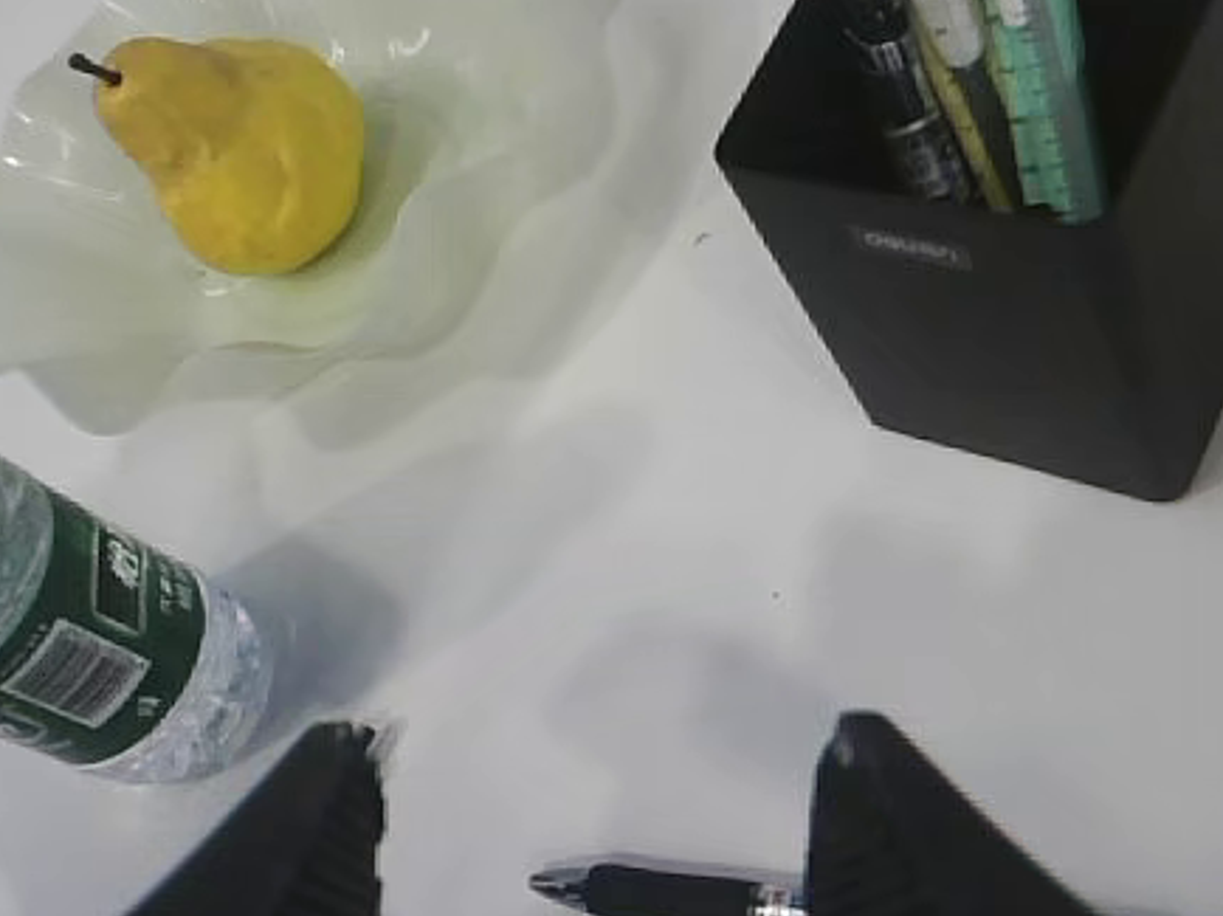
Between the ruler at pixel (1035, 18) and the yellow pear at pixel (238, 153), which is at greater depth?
The yellow pear is further away.
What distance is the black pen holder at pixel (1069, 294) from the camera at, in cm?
Roughly 22.8cm.
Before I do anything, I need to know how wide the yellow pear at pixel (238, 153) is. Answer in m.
Best guess: 0.070m.
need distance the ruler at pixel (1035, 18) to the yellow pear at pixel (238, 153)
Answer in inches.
Just about 9.6in.
